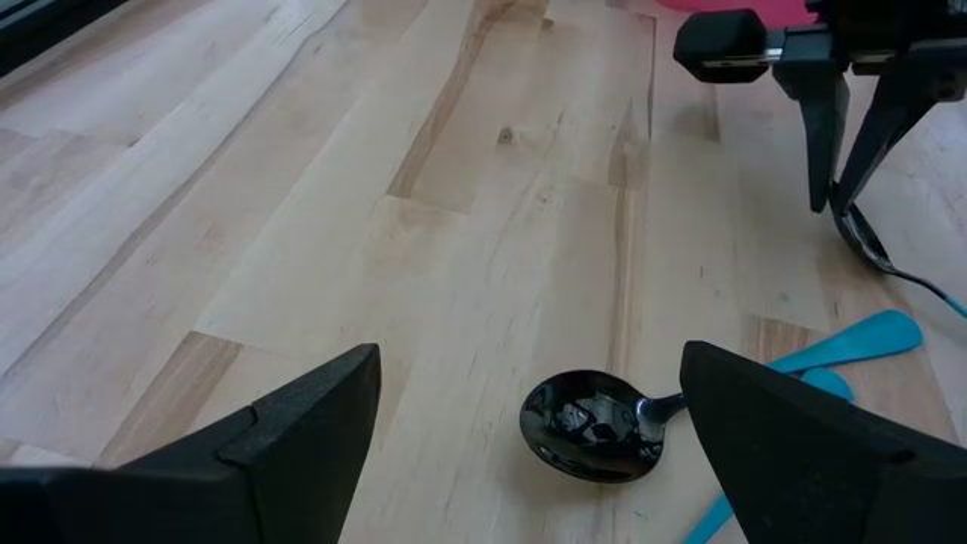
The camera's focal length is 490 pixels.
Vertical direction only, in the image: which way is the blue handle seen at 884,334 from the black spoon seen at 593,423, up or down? up
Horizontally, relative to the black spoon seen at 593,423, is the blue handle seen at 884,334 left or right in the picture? right
